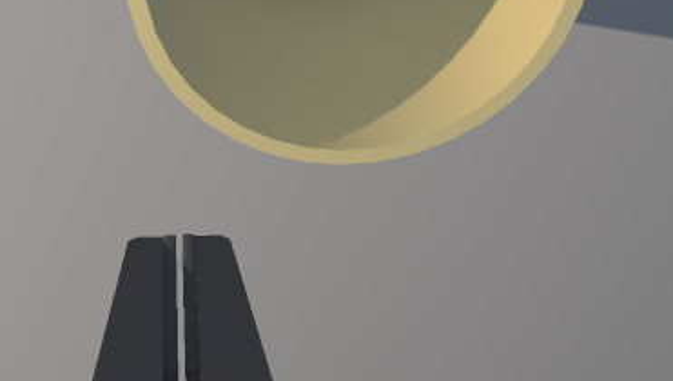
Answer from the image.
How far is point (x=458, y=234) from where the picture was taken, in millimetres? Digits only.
316
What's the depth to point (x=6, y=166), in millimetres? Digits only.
284
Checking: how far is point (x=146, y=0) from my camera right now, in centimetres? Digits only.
18
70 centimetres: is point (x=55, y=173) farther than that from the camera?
No
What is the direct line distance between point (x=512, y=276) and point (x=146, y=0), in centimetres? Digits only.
18
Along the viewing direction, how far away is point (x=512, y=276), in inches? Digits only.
13
